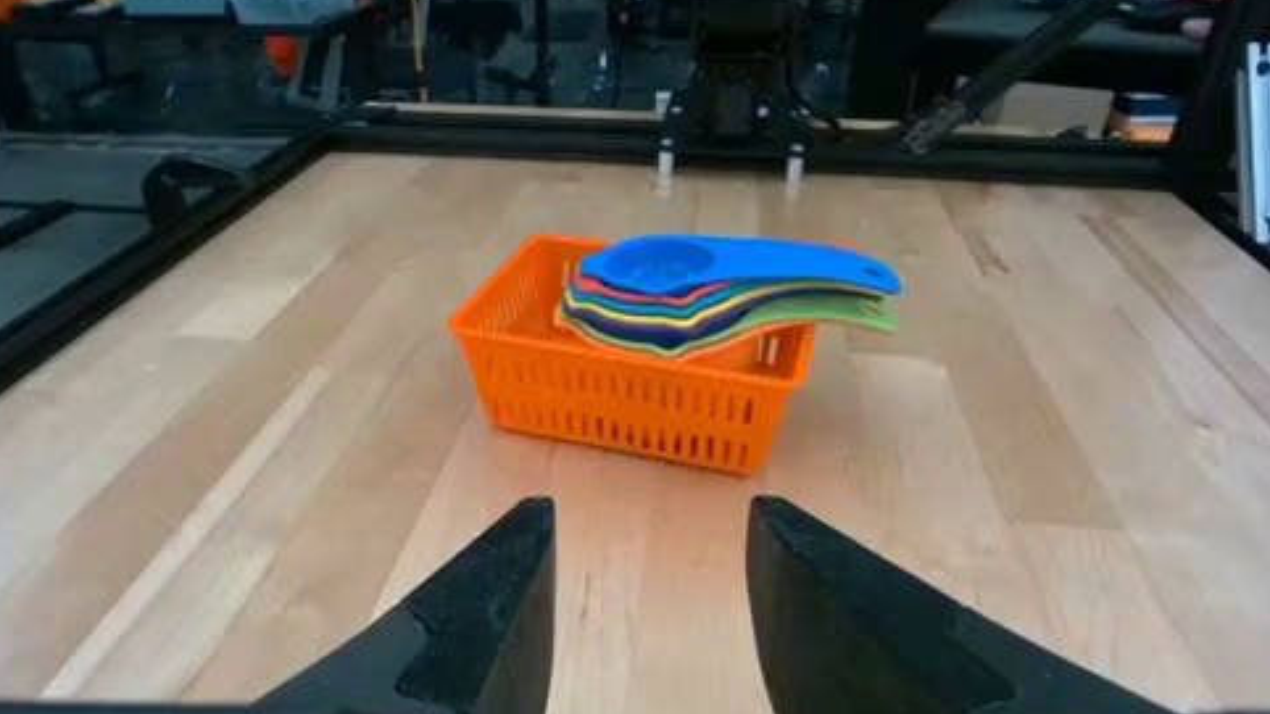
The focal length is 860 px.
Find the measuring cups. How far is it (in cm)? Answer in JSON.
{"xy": [725, 291], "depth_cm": 35.2}
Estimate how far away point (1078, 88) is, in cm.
92.4
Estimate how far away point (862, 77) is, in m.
1.018
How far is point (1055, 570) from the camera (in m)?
0.321
